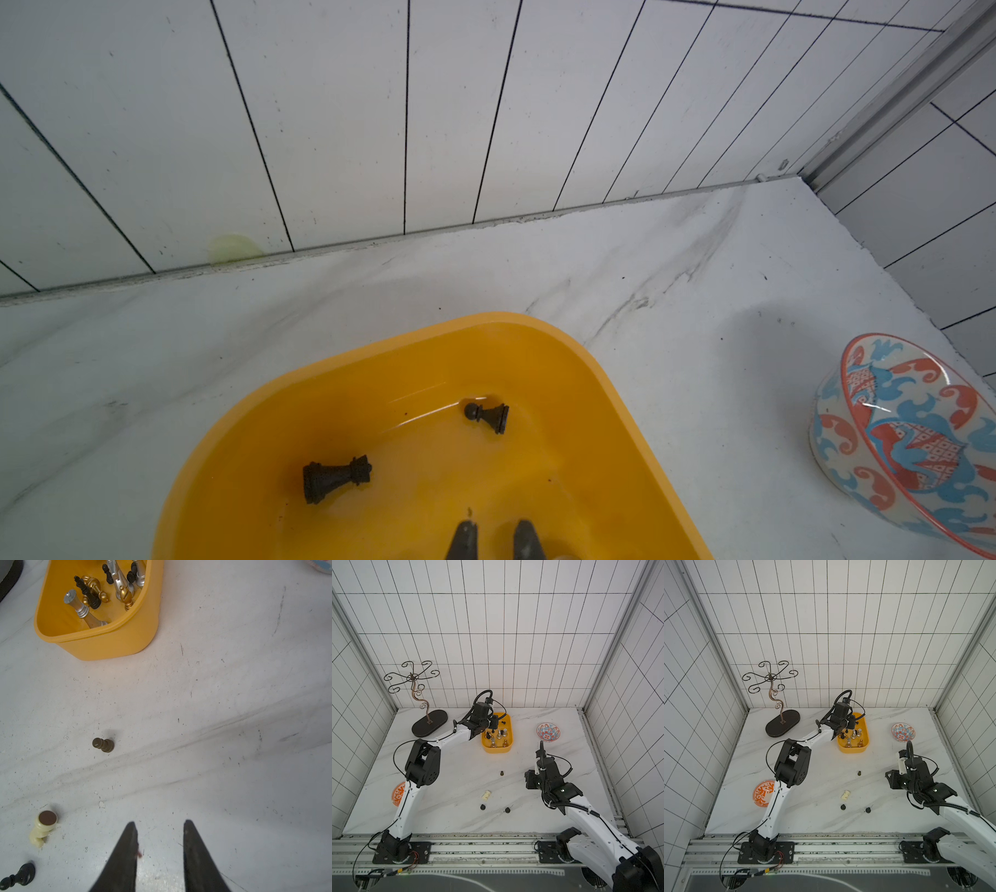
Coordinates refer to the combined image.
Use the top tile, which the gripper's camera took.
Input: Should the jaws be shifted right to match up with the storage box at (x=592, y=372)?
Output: yes
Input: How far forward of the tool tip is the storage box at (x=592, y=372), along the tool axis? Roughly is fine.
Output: 0.07 m
